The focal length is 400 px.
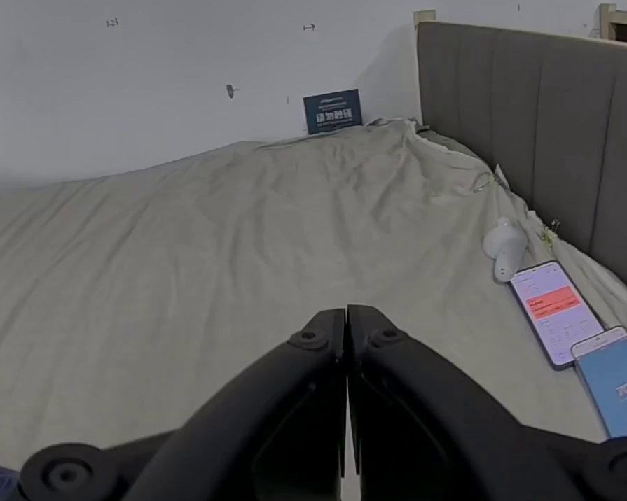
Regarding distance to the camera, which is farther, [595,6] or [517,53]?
[595,6]

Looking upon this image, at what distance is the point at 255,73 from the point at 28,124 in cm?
82.9

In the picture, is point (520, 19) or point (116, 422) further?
point (520, 19)

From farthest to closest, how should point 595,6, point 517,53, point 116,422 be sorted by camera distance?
1. point 595,6
2. point 517,53
3. point 116,422

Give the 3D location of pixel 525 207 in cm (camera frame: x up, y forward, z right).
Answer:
(5.4, 57.3, 33.5)

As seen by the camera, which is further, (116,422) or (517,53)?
(517,53)

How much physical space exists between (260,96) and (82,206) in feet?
2.015

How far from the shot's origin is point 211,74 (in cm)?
109.2

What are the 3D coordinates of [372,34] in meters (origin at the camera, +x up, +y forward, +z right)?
(0.645, 1.063, 0.173)

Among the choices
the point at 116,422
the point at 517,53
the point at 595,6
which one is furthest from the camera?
the point at 595,6

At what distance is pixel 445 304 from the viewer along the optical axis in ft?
1.640

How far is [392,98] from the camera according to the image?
1.178 m

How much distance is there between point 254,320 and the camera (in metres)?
0.545

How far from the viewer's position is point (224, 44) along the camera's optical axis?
1.046 m

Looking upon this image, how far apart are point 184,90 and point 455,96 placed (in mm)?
797

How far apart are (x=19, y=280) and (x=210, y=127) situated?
737 millimetres

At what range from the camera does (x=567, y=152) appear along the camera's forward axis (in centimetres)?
46.1

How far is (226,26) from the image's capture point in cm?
101.6

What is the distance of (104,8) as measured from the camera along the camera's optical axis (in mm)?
944

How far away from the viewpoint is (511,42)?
534 millimetres

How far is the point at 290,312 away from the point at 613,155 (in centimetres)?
45.6

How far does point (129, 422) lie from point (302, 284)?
0.999ft

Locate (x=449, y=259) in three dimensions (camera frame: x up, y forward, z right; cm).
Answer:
(-1.9, 56.0, 19.5)
